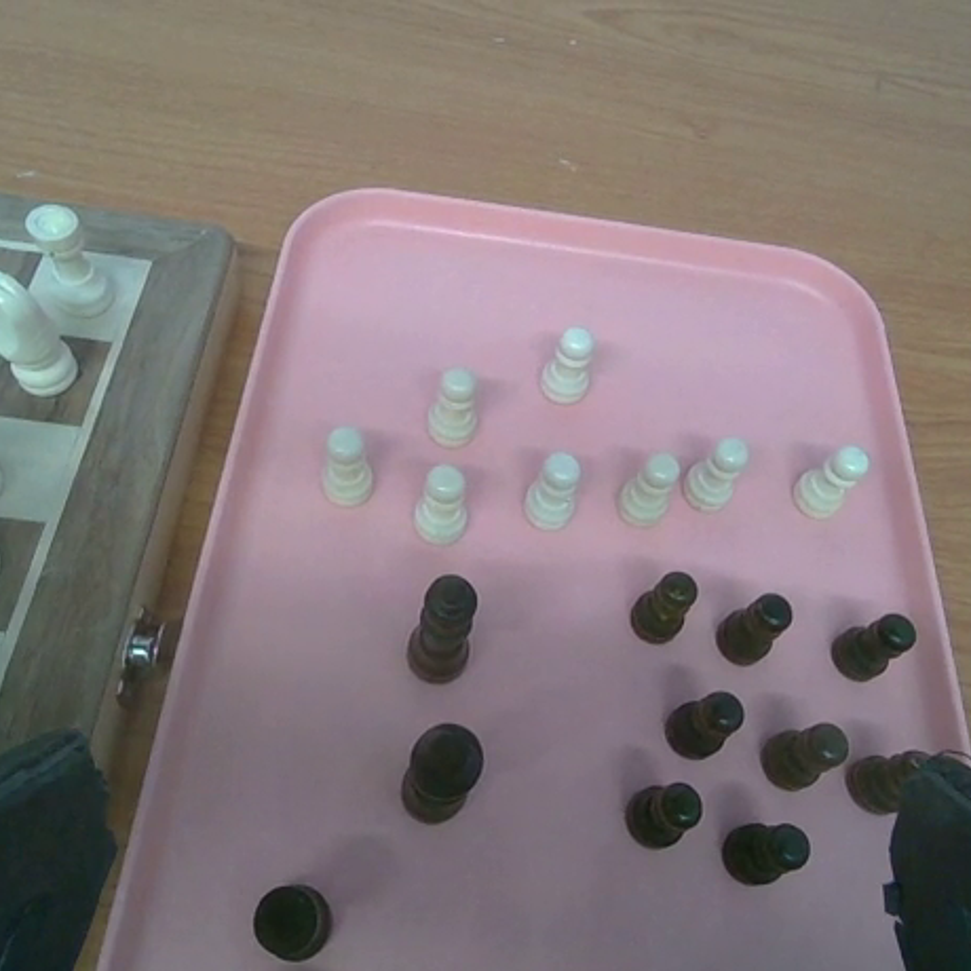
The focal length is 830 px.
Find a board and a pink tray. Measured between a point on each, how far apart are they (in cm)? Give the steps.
Board: at (96, 459), depth ≈ 22.8 cm
Pink tray: at (522, 906), depth ≈ 20.8 cm
Offset in the image plane ≈ 16.4 cm
Depth offset = 22.8 - 20.8 = 2.0 cm
Total distance = √(offset in the image plane² + depth offset²) = √(16.4² + 2.0²) = 16.5 cm
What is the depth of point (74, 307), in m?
0.25
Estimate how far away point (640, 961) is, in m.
0.21
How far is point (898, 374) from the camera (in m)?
0.31
